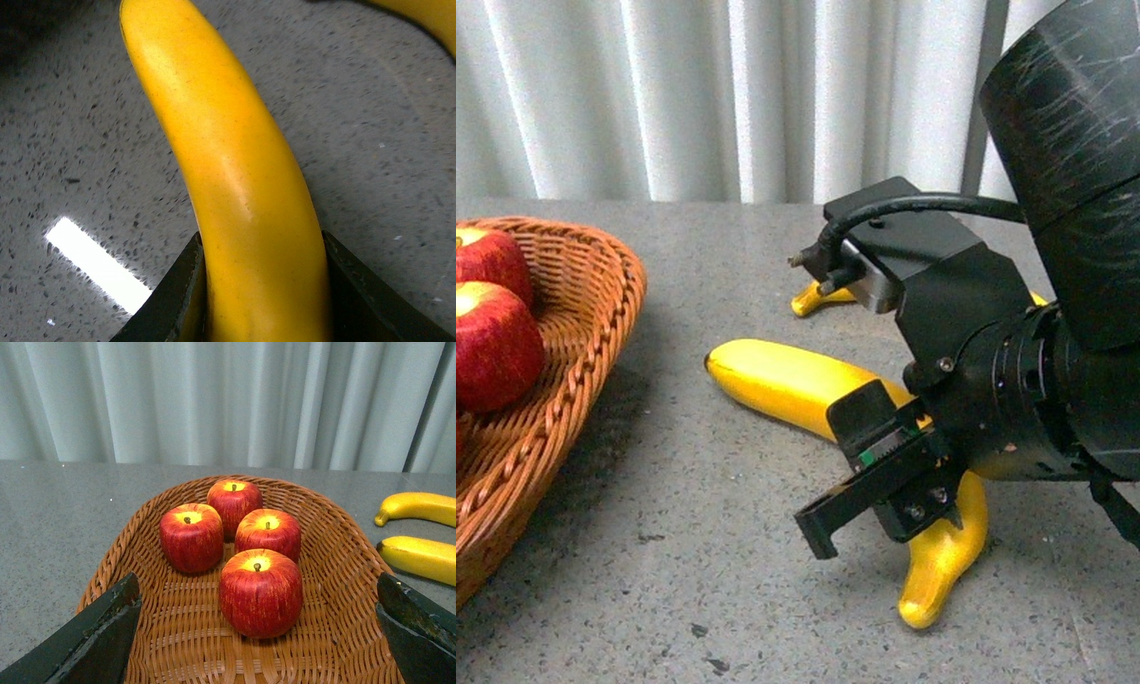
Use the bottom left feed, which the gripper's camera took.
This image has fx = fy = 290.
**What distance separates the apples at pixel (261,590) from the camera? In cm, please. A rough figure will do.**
21 centimetres

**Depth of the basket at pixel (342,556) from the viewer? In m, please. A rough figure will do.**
0.28 metres

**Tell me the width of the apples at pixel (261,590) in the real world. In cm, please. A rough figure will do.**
7 centimetres

